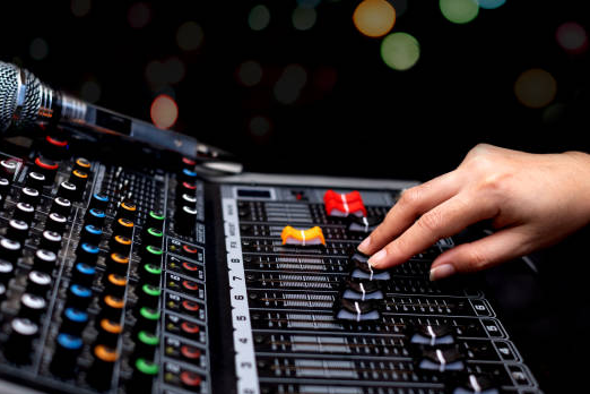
Would you mind estimating how wide the knob cap @ [20, 341] is? Roughly is fine. Reply in plain English. -> Probably around 1 centimeter.
Depth estimate for the microphone handle, please. Roughly is fine. Reply in plain English. -> 53 centimeters.
How far does the knob cap @ [20, 341] extend at its longest? Roughly is fine. Reply in plain English. -> close to 2 centimeters
